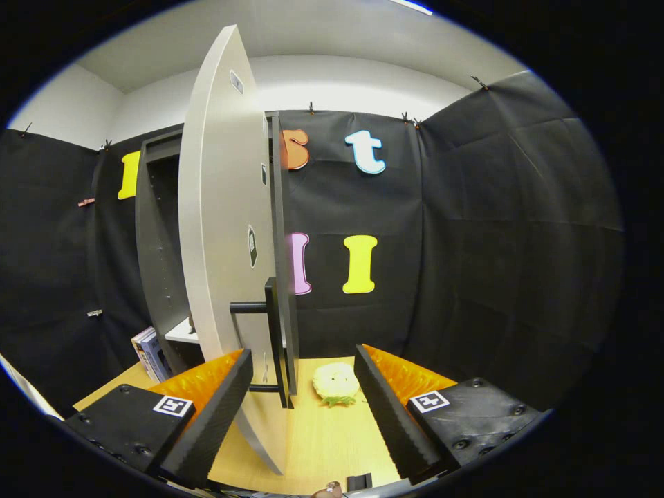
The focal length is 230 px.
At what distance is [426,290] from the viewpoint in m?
1.087

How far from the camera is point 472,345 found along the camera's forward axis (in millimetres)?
775

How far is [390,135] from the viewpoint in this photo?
1.064 meters

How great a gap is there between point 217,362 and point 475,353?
105.3 centimetres

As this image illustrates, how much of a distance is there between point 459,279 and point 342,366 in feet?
2.153

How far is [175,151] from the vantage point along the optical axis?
45.2cm

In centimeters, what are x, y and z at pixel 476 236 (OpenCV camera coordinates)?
(61.8, -6.8, 82.5)

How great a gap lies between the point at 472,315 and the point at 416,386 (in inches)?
37.82

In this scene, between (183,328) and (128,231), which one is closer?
(183,328)

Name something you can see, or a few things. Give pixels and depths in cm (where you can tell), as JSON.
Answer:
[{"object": "pale wooden floor", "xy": [329, 443]}, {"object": "dark bar handle", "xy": [274, 339]}, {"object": "shoe cabinet", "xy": [160, 235], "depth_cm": 52.2}]

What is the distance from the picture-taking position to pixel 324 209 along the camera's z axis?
3.371 feet

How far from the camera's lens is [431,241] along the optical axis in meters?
1.069

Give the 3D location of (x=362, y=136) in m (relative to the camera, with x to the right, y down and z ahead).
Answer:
(0.176, -0.666, 1.040)

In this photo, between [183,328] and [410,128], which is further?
[410,128]

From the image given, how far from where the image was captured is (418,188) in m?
1.097

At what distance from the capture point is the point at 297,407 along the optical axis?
0.548 meters

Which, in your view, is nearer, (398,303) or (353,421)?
(353,421)

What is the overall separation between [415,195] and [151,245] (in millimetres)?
1153
